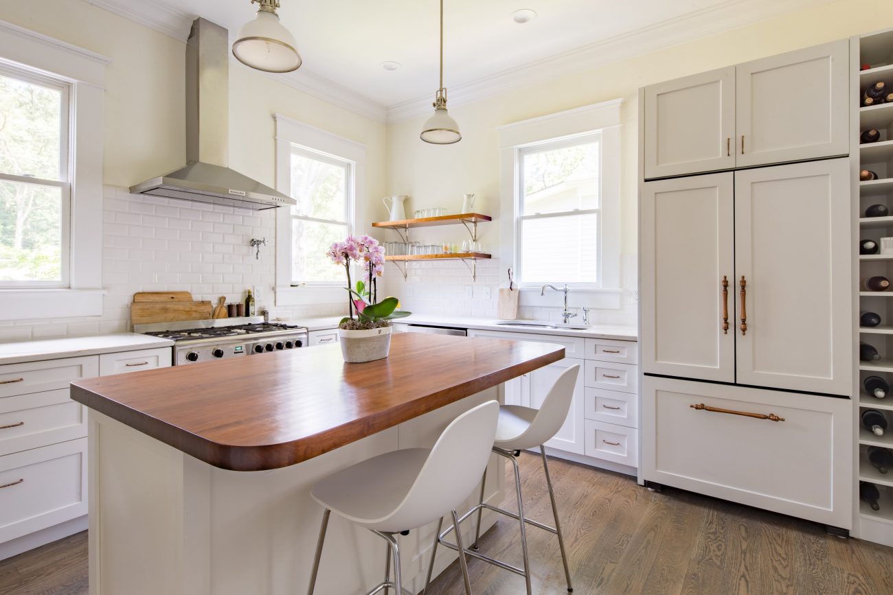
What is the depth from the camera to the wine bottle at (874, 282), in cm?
223.4
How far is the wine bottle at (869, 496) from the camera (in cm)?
226.0
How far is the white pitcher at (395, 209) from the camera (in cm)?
484.0
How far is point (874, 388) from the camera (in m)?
2.252
